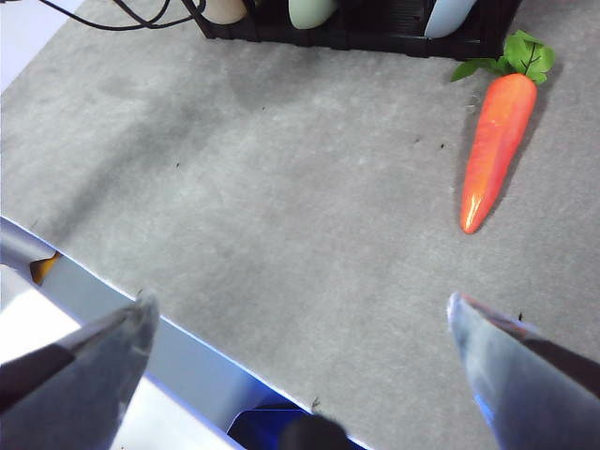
In the tool frame, what is the left/right and up/down move toward the rack at 382,25? I need it in inches.
=> Getting the TCP in line with the rack at 382,25 takes 3.3in right and 4.2in up.
Could you tell me the side and height adjustment to line the gripper up with the carrot at 526,61? I need it in inches.
=> To point right at the carrot at 526,61, I need to shift 7.4in right and 2.8in up.
What distance along the pointing axis separates the jaws from the rack at 382,25? I need it in inches.
=> Only counting the approach direction, the rack at 382,25 is forward of the fingertip plane by 15.8in.
Along the gripper's pointing direction, would the carrot at 526,61 lie beyond a 20in advance?
=> no
